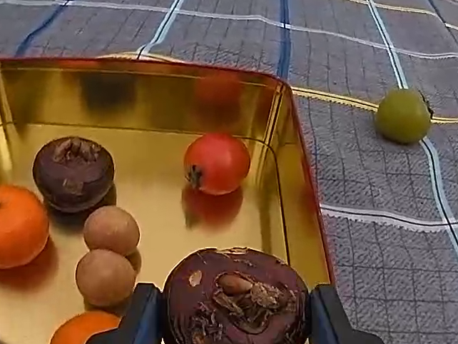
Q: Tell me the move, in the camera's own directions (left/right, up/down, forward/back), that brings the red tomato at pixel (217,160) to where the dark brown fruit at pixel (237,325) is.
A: right 1.0 cm; down 4.4 cm; back 11.6 cm
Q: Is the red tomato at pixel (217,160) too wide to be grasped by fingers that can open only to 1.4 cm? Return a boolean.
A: true
